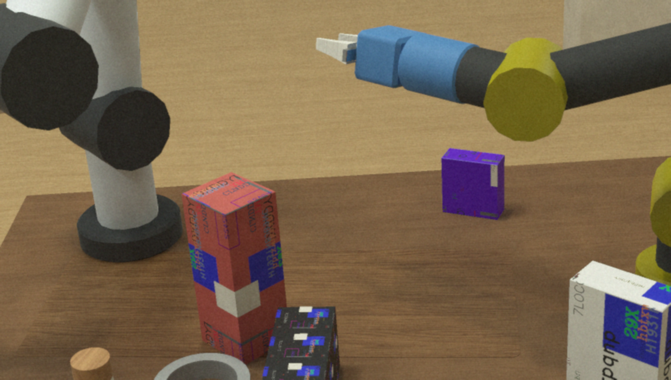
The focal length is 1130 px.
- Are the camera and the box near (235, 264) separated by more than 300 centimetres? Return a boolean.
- false
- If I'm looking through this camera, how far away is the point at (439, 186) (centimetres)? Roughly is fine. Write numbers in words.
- one hundred sixty centimetres
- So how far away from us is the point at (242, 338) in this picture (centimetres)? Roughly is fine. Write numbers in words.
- one hundred twenty-three centimetres
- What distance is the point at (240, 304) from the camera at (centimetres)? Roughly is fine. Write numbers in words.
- one hundred twenty-one centimetres
